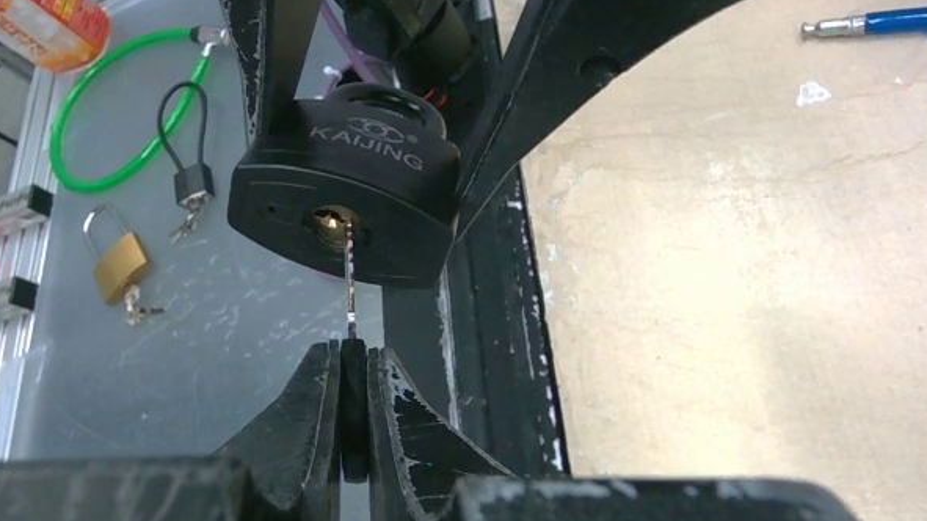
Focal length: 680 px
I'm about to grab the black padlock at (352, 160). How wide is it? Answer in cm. 5.5
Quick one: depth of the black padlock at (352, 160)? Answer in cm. 17.0
